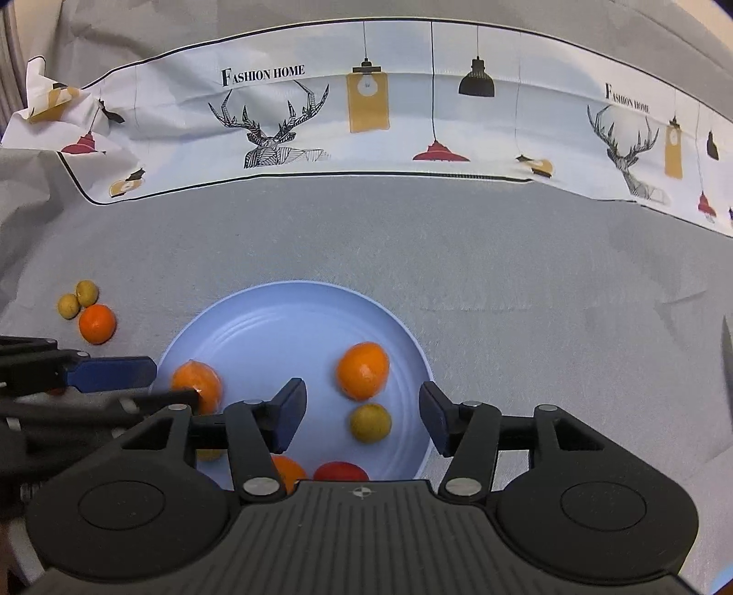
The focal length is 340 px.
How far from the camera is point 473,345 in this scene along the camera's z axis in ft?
0.860

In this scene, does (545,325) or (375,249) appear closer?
(545,325)

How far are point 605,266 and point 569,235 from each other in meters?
0.058

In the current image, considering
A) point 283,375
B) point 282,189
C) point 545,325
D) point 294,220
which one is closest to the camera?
point 283,375

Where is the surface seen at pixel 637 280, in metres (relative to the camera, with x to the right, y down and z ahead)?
(0.315, -0.030, 0.302)

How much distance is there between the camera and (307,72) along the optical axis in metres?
0.419

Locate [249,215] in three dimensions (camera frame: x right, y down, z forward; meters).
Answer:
(-0.130, -0.104, 0.365)

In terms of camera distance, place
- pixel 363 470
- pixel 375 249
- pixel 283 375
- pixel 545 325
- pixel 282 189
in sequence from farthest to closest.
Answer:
pixel 282 189 > pixel 375 249 > pixel 545 325 > pixel 283 375 > pixel 363 470

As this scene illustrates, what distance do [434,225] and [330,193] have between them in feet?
0.420

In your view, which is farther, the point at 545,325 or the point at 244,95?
the point at 244,95

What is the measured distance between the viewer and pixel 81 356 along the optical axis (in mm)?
135

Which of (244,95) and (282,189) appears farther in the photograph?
(244,95)

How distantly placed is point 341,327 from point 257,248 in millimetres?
137

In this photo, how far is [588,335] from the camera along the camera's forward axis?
0.861 ft

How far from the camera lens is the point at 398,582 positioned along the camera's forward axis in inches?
1.41

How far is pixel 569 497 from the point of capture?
48 millimetres

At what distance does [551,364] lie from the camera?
0.812 feet

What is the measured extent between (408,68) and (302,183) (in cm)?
24.6

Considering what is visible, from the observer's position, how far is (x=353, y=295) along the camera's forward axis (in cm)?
26.2

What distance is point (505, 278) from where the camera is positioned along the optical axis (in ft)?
1.000

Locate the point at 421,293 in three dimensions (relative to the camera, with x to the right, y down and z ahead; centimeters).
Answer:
(4.9, -1.1, 29.5)

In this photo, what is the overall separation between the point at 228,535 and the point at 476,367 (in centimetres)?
23.3

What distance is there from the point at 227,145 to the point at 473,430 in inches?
21.18
